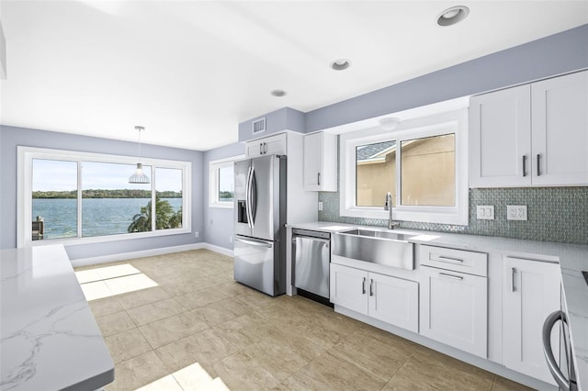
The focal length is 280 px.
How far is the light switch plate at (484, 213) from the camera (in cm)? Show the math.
Edges: (476, 212), (494, 212)
Actual span ~ 16.6 cm
Span in the image = 494 - 476 = 18 px
Depth = focal length * actual span / span in the image = 280 * 16.6 / 18 = 258.2 cm
